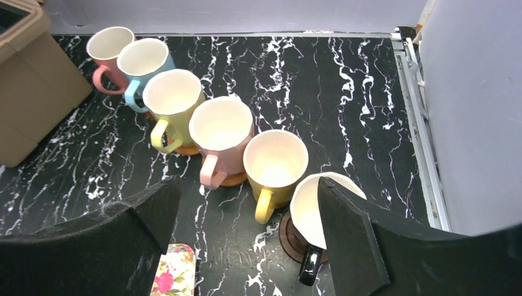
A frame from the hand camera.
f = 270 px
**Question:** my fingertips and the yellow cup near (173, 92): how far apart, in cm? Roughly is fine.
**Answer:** Close to 29cm.

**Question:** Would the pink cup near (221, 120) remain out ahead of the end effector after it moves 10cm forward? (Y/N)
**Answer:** Y

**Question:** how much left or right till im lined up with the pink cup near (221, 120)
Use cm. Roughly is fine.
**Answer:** Roughly 4cm left for the pink cup near (221, 120).

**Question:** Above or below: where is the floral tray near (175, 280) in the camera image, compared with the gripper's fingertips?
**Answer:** In the camera image, the floral tray near (175, 280) is below the gripper's fingertips.

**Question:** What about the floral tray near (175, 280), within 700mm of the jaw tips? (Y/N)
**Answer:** Y

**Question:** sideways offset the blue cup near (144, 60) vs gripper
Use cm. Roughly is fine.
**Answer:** Close to 18cm left.

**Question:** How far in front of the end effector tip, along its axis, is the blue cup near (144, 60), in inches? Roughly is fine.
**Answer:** 12in from the fingertips.

